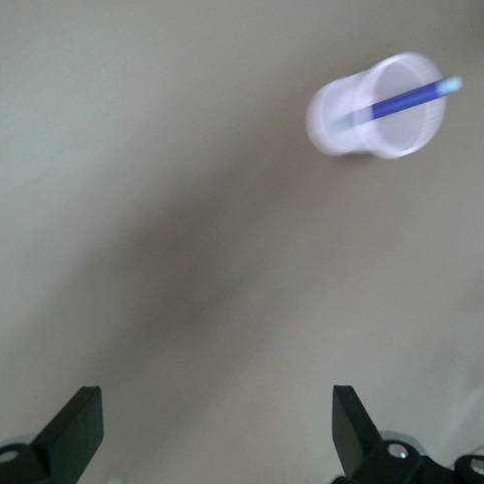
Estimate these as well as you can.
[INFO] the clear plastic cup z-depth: 15.4 inches
